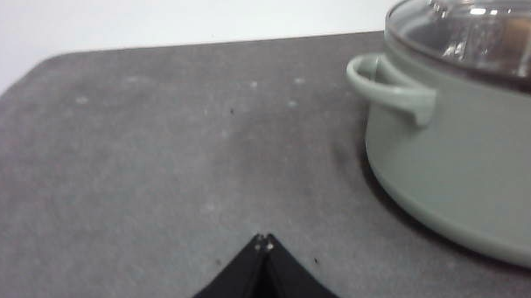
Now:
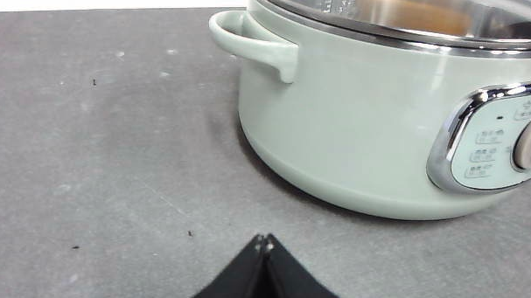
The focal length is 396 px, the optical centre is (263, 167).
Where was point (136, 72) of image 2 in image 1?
[268, 102]
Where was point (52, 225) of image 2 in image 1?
[200, 240]
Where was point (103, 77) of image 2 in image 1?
[239, 106]
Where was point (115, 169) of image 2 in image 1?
[249, 194]
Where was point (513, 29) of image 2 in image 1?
out of view
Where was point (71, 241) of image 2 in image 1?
[214, 256]
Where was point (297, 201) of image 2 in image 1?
[424, 239]
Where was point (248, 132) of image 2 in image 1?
[375, 166]
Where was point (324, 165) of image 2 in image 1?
[457, 208]
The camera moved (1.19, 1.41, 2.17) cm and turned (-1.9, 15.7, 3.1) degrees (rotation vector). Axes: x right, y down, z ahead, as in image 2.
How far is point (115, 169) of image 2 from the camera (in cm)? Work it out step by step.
Same point in image 1: (249, 194)
Lens distortion: small
Without the rotation = (249, 194) rotated by (1.9, -15.7, -3.1) degrees = (138, 186)
Shift in x = 138 - 115 = 23 px
Pixels from centre = 138 - 263 = -125 px
Depth = (focal length × move right - pixels from centre × move ahead) / shift = (396 × 1.19 - (-125) × 2.17) / 23 = (471.24 - (-271.25)) / 23 = 742.49 / 23 = 32.3 cm
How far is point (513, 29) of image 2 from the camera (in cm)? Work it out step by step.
Same point in image 1: out of view, so can't triangulate
Estimated depth ≈ 32.9 cm
